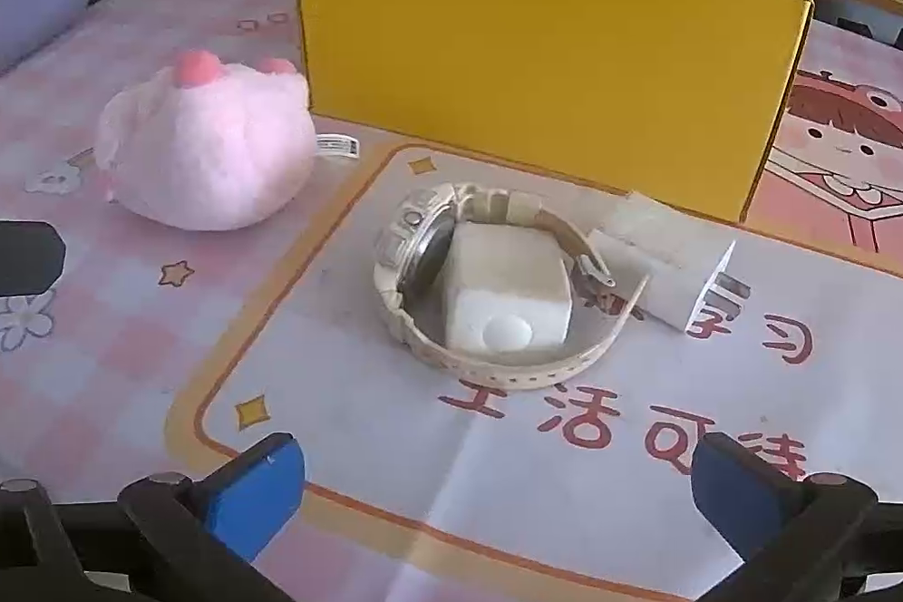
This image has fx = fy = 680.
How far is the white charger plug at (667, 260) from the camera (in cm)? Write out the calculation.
True size ≈ 5.2 cm
Endpoints: (599, 222), (713, 286)
Size in pixels = sqrt((713 - 599)^2 + (286 - 222)^2) = 131 px
Distance = focal length * true size / size in pixels = 680 * 5.2 / 131 = 27.0 cm
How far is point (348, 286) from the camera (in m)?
0.273
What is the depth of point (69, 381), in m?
0.228
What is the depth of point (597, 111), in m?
0.299
